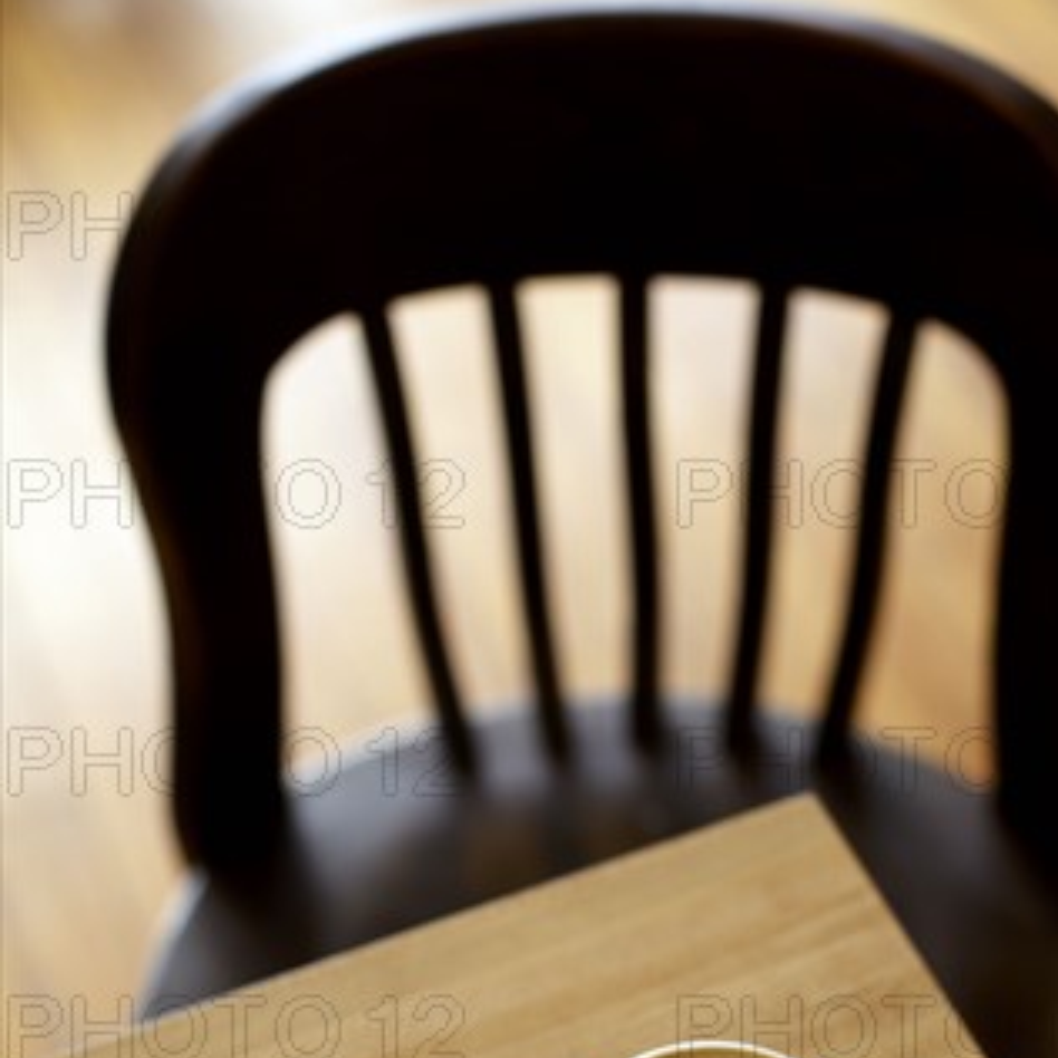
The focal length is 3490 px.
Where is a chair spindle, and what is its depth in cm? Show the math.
Position in the image: (527, 513)
Opposite edges: (500, 282), (560, 758)
Size in the image = sqrt((560 - 500)^2 + (758 - 282)^2) = 480 px
Physical size: about 19.4 cm
Distance = focal length * physical size / size in the image = 3490 * 19.4 / 480 = 141.1 cm
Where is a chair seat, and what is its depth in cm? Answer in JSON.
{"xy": [684, 785], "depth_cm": 150.3}
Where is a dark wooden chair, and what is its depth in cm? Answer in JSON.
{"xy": [641, 212], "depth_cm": 137.7}
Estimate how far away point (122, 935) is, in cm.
194.2
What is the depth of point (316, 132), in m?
1.330
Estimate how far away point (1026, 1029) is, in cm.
141.4
